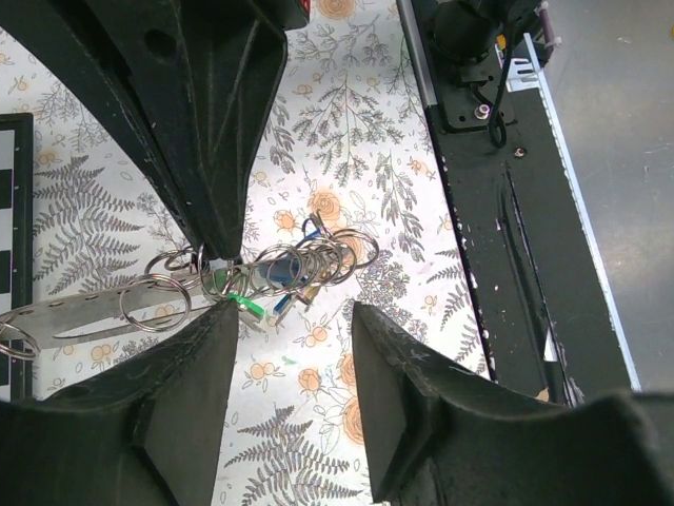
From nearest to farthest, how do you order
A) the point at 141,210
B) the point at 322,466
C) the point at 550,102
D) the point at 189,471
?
the point at 189,471, the point at 322,466, the point at 141,210, the point at 550,102

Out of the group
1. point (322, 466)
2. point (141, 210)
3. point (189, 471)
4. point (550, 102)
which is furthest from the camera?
point (550, 102)

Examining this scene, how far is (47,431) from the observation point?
41mm

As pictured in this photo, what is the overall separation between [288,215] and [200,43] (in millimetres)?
280

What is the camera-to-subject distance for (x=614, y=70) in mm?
499

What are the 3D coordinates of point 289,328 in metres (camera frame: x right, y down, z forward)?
(-0.042, 0.064, 0.385)

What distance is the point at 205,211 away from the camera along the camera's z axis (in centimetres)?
14.1

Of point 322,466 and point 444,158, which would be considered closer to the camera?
point 322,466

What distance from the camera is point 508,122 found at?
456 mm

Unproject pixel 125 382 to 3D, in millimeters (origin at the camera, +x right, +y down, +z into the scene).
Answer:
(-38, 23, 77)

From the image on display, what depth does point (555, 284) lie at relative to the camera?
0.43 metres

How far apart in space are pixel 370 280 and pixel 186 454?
12.95 inches

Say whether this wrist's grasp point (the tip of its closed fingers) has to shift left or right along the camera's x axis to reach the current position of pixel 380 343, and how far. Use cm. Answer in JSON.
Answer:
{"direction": "right", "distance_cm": 2.5}

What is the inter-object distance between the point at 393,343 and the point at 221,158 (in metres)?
0.08

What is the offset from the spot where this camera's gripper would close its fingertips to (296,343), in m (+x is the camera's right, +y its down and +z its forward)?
(-0.020, 0.056, 0.234)

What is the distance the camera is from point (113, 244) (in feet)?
1.24

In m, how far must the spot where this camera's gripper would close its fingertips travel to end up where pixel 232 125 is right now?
0.07

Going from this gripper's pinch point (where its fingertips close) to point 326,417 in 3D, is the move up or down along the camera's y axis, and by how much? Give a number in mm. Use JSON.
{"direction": "down", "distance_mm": 116}

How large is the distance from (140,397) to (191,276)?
8.7 centimetres

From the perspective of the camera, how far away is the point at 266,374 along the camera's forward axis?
1.221ft

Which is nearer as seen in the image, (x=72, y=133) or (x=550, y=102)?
(x=72, y=133)

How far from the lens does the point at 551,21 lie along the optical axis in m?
0.50

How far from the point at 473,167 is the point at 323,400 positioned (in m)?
0.26

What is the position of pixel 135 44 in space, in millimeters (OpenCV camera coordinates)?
(-47, -48, 101)

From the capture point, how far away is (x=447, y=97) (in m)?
0.45

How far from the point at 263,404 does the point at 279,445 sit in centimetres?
3.5
